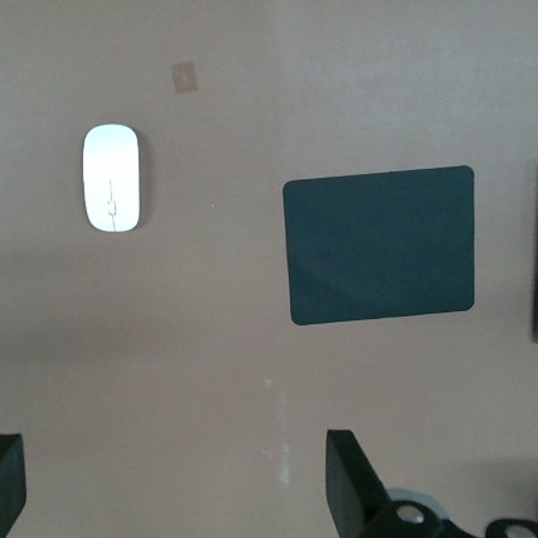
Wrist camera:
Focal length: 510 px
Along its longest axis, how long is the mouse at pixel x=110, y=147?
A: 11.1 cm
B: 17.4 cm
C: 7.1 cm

A: 11.1 cm

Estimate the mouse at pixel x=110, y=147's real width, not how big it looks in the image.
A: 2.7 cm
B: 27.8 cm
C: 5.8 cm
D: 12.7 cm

C: 5.8 cm

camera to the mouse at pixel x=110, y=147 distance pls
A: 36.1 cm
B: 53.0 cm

B: 53.0 cm

